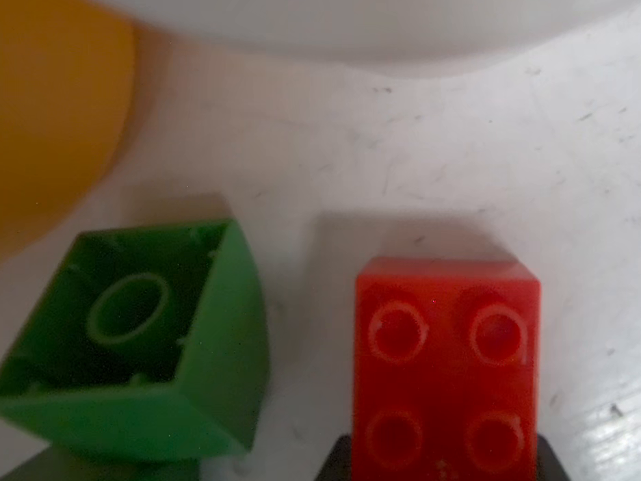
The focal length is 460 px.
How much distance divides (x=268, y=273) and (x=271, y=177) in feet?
0.063

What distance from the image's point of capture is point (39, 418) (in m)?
0.090

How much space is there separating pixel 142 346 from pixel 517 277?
6.5cm

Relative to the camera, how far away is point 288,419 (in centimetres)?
10.8

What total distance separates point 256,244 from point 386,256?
0.093 feet

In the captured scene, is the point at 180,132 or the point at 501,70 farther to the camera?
the point at 180,132

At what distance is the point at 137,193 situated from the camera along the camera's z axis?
0.113 meters

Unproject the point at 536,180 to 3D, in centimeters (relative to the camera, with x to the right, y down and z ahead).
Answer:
(4.5, -1.1, 8.7)

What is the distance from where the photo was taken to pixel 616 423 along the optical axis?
88 millimetres

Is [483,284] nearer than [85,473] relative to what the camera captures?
Yes

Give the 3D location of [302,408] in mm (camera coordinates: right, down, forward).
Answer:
(-2, 33, 107)

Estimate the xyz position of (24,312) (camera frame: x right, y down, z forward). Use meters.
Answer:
(-0.062, 0.014, 0.123)

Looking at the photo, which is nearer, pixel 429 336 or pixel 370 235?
pixel 429 336

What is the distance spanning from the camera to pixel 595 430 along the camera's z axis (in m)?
0.089

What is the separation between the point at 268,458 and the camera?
11.0 cm

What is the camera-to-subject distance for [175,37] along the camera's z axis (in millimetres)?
106

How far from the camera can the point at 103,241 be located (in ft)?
0.342

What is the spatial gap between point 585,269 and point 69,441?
100 mm

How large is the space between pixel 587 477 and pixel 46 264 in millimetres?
124

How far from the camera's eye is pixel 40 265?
12.1 cm

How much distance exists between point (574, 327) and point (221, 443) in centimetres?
7.1
